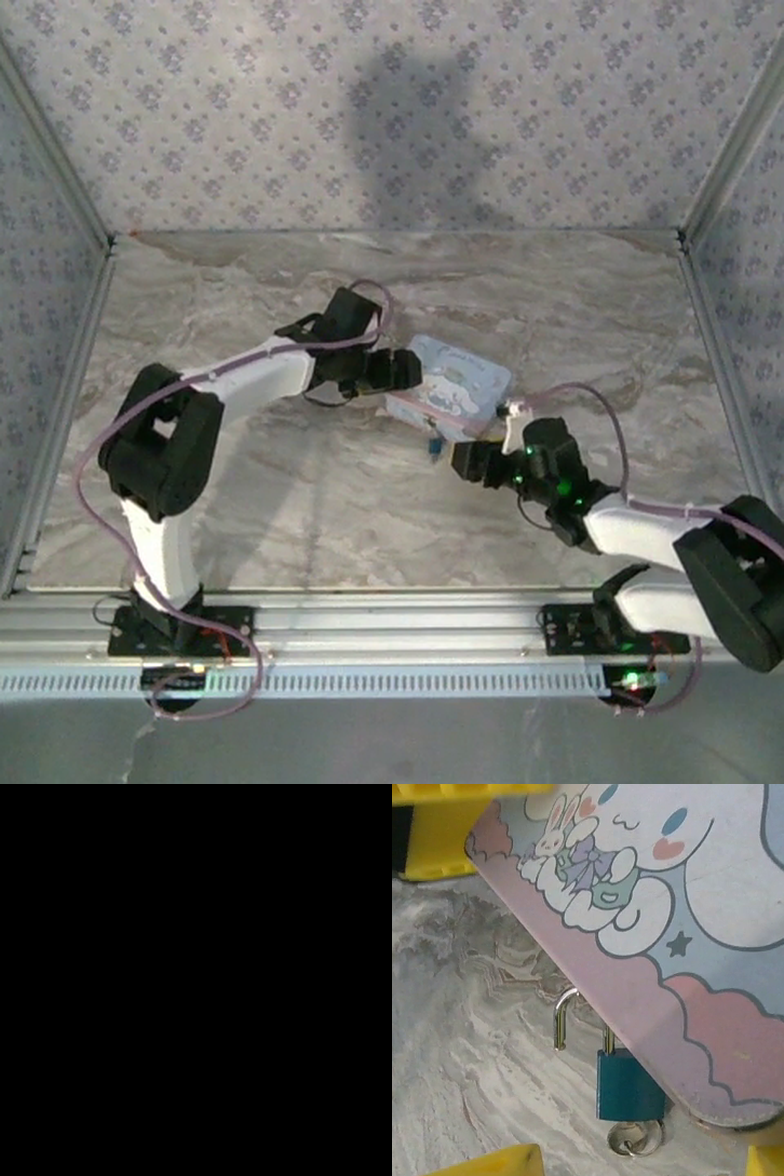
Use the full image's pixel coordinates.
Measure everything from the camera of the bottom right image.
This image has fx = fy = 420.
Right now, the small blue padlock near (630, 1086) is 0.049 metres from the gripper tips.
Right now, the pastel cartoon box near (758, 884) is 0.063 metres from the gripper tips.
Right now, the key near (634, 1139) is 0.069 metres from the gripper tips.
